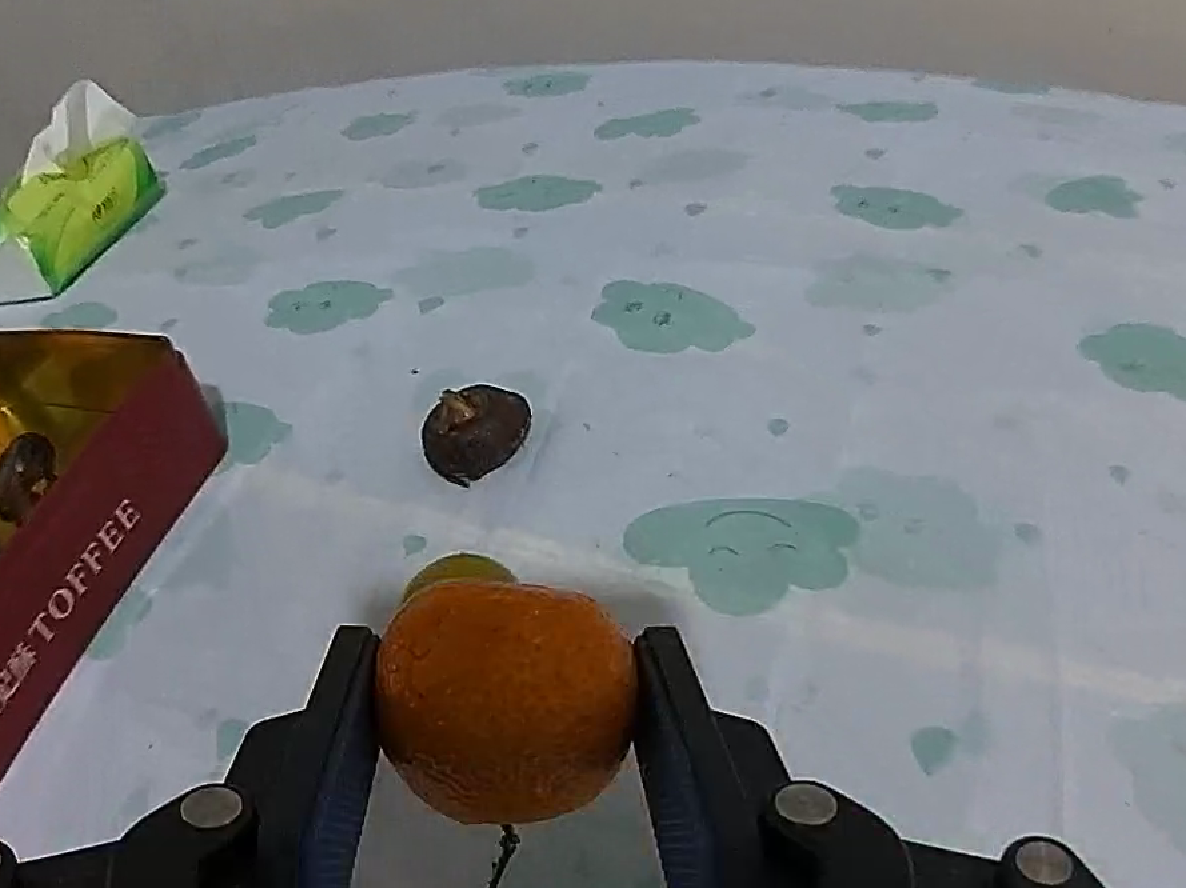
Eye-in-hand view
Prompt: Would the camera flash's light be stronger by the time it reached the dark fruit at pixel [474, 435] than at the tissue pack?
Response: yes

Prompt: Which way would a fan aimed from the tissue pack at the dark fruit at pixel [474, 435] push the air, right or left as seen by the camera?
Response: right

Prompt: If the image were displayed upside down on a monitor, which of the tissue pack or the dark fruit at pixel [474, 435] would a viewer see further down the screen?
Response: the tissue pack

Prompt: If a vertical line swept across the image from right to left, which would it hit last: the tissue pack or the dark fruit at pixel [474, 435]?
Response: the tissue pack

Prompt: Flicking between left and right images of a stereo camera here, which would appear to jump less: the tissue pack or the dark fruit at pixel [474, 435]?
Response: the tissue pack

